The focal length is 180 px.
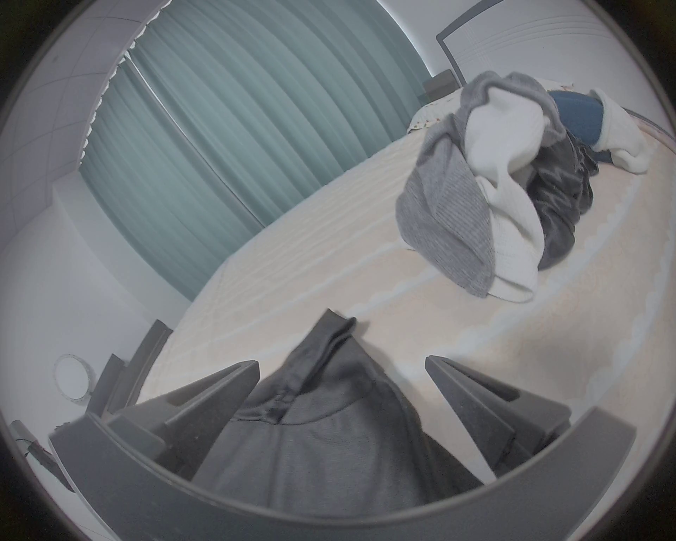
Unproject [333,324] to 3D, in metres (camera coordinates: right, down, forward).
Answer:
(-0.004, 0.049, 0.162)

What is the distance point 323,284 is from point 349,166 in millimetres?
1253

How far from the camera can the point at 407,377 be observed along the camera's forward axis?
0.11 m

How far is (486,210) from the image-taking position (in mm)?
102

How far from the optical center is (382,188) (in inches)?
15.81

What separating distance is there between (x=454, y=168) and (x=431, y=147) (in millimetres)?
57

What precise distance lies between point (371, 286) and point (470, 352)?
120 millimetres

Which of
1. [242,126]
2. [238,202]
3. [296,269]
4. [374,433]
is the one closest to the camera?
[374,433]

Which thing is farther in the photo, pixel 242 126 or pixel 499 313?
pixel 242 126

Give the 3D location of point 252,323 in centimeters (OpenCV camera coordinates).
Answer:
(-15.4, 9.4, 30.4)

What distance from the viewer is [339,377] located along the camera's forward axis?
0.13 m

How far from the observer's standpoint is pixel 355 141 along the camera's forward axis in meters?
1.13

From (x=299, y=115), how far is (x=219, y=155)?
67.4 centimetres

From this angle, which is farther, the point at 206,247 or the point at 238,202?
the point at 206,247

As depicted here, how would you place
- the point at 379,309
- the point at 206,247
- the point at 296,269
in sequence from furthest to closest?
the point at 206,247
the point at 296,269
the point at 379,309

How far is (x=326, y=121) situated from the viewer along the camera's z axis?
3.420ft

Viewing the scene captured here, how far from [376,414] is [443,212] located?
0.504ft

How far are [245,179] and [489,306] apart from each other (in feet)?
5.12

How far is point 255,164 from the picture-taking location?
1167mm

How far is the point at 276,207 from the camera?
1.37 metres

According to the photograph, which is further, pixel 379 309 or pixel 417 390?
pixel 379 309

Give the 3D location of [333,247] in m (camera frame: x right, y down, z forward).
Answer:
(-0.007, -0.042, 0.329)

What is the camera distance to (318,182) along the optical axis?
1.28 meters
